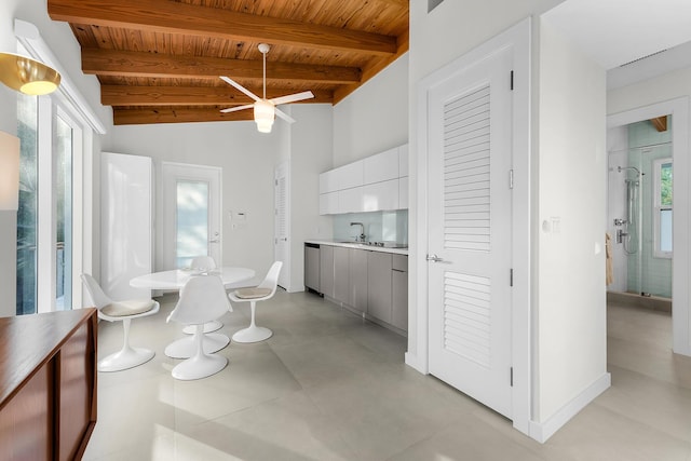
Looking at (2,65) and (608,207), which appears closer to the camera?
(2,65)

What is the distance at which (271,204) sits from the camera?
6.11 m

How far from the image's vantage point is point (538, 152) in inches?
70.7

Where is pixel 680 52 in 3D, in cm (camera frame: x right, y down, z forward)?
(281, -150, 277)

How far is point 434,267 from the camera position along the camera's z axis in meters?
2.47

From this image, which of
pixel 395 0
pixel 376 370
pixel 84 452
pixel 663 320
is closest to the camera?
pixel 84 452

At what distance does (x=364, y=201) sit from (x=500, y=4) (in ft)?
9.49

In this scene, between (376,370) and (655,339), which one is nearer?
(376,370)

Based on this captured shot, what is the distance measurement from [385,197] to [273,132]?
3.01 m

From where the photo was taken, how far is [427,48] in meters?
2.53

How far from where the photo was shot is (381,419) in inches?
77.4

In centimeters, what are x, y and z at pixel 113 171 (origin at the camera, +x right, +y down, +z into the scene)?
(-302, -78, 431)

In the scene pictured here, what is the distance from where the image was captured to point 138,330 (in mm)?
3602

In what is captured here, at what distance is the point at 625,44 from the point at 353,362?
2.88 m

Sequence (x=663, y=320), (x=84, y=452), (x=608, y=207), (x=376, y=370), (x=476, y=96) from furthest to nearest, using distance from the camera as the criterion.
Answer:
(x=608, y=207) > (x=663, y=320) > (x=376, y=370) > (x=476, y=96) > (x=84, y=452)

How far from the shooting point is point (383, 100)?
4.66m

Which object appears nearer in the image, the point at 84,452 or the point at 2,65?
the point at 2,65

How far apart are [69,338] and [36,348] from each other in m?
0.18

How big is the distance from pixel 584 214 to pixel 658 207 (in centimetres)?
397

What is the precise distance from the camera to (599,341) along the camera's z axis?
230cm

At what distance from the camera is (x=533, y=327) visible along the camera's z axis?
183 cm

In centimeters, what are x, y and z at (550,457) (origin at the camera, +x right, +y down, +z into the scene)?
(102, 113, 164)

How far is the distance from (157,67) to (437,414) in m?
4.31
